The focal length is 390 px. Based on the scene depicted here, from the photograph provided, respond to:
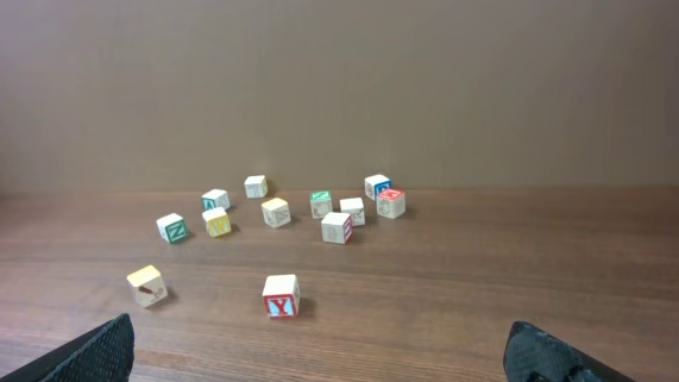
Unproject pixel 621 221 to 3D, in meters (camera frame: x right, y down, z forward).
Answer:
(0.340, 0.038, 0.480)

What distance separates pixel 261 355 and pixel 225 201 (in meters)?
0.336

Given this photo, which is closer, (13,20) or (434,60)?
(434,60)

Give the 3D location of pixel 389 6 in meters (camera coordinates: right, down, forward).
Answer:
(0.067, -0.248, 0.526)

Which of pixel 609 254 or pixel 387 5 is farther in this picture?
pixel 387 5

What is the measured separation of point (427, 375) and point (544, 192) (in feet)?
1.241

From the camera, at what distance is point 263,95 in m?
0.618

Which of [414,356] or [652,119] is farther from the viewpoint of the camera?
[652,119]

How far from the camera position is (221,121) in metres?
0.655

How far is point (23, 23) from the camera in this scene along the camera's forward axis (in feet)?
2.120

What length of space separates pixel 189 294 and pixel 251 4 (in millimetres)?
414

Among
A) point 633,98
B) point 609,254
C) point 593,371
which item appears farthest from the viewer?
point 633,98

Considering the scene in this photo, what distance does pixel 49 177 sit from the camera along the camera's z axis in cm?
79.7

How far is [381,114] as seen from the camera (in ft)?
1.949

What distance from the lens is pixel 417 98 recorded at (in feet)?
1.877

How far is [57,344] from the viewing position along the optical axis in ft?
1.225

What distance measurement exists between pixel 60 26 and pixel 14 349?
0.537 metres

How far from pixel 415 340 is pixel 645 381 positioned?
0.163m

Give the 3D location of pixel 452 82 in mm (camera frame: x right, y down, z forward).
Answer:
(158, -152, 553)

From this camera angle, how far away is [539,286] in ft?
1.278

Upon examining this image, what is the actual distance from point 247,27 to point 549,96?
1.443 ft

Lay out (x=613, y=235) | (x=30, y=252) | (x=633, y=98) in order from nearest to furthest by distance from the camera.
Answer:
(x=613, y=235) → (x=633, y=98) → (x=30, y=252)

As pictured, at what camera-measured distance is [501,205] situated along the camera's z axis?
0.552 meters
